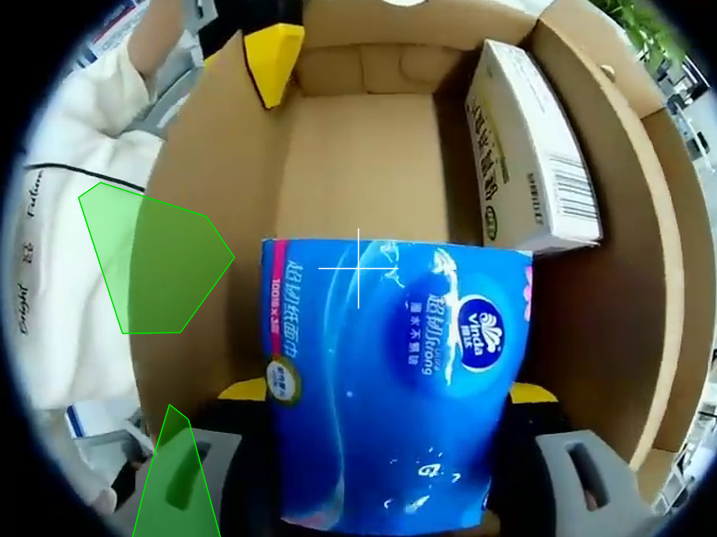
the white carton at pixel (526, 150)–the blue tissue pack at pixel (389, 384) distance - 9.6 centimeters
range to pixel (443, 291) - 6.5 centimeters
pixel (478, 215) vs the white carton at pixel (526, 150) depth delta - 5.4 centimeters
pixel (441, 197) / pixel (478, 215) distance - 2.3 centimeters
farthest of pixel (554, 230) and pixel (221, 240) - pixel (221, 240)
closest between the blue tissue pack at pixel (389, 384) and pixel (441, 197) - the blue tissue pack at pixel (389, 384)
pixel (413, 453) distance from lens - 5.8 centimeters
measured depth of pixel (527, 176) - 6.9 centimeters
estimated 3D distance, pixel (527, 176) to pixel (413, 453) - 10.6 centimeters
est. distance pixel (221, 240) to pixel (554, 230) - 12.0 centimeters
